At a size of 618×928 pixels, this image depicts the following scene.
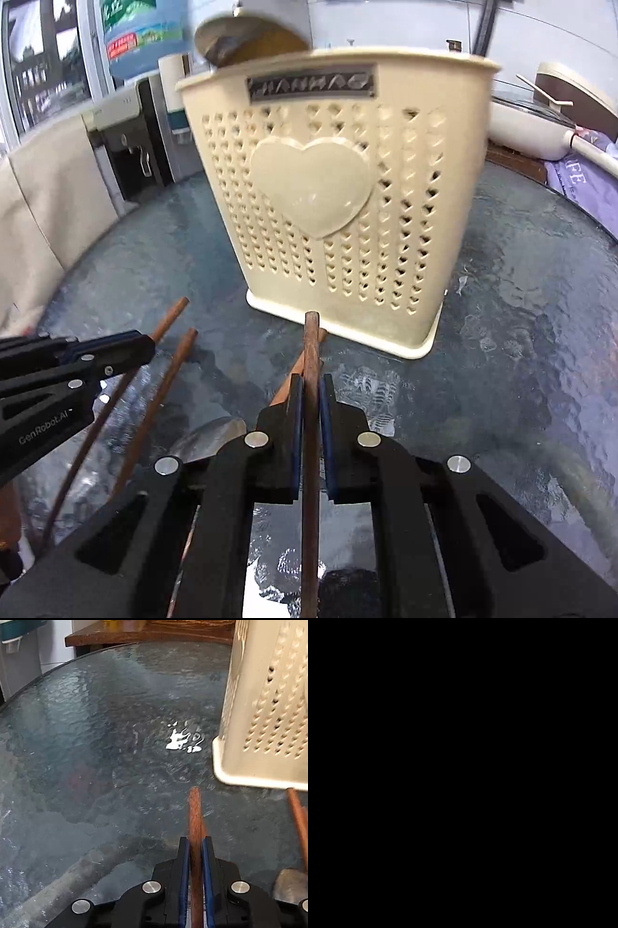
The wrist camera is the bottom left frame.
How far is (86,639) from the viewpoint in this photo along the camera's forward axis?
2.068 feet

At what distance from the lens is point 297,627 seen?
8.6 cm

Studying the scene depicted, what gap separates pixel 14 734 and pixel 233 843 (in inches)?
10.71

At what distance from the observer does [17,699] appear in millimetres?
314

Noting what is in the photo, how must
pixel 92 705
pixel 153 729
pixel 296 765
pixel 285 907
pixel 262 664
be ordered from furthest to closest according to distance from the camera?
pixel 92 705 → pixel 153 729 → pixel 296 765 → pixel 262 664 → pixel 285 907

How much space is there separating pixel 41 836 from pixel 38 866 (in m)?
0.02

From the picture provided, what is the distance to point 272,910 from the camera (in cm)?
5.7

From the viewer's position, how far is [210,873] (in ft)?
0.27

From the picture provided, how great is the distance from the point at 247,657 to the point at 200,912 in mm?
144

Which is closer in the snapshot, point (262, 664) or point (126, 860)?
point (262, 664)

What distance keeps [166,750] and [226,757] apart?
0.209 feet

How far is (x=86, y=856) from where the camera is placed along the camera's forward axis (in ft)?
0.48

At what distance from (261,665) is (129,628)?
0.70 m

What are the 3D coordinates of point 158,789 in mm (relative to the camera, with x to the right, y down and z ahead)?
(3, 12, 185)

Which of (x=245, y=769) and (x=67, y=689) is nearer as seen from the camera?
(x=245, y=769)

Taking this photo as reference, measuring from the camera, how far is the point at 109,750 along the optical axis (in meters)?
0.22

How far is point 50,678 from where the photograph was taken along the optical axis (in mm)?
360

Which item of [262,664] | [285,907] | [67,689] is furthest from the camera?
[67,689]

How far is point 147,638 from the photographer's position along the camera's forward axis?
1.979 feet

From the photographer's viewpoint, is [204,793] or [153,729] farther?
[153,729]

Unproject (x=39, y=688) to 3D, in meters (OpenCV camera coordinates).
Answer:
(-0.199, -0.142, 0.336)

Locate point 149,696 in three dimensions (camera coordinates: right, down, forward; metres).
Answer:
(-0.009, -0.104, 0.295)

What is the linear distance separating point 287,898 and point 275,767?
0.339 feet
